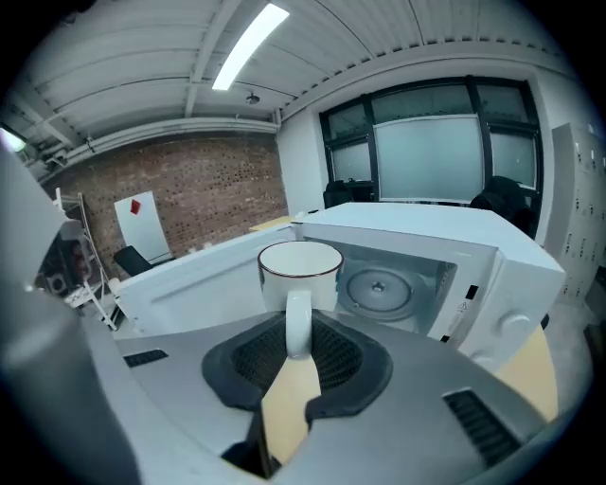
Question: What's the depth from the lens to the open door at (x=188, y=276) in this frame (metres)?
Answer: 0.204 metres.

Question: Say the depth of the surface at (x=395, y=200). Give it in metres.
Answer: 2.165 metres.

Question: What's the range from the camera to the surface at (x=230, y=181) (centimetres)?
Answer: 256.2 centimetres.

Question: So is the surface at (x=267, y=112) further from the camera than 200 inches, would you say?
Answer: No.

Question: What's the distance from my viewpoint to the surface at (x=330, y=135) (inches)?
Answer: 100.7 inches.

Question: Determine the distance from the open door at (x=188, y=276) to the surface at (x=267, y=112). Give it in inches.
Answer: 145.8 inches.

